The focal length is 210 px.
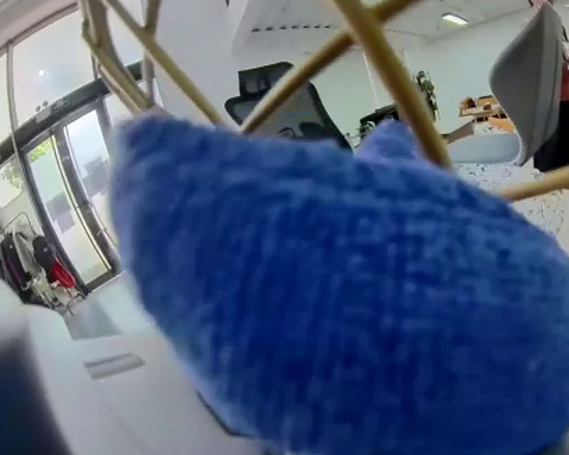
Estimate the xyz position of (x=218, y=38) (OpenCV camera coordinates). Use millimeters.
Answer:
(-1169, -2672, 2471)

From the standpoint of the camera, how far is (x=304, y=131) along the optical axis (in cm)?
97.8

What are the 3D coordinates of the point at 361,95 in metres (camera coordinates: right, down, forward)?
(1.430, -2.653, 3.518)

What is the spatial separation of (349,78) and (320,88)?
30.03 inches

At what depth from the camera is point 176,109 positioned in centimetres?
266.6

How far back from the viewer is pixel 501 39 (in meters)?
1.82

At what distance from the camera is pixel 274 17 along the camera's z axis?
2.25 meters

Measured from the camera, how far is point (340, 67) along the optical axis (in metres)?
3.26

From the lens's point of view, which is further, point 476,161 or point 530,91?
point 476,161

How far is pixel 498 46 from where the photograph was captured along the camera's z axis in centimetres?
197.0

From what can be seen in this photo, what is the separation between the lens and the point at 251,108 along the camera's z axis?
0.97 m

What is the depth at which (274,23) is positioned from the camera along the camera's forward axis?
2395 mm

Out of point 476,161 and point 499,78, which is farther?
point 476,161

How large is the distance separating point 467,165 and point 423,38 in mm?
6416

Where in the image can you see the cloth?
[345,295]

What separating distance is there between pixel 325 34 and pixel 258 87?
3406 mm

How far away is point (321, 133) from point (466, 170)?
78.6cm
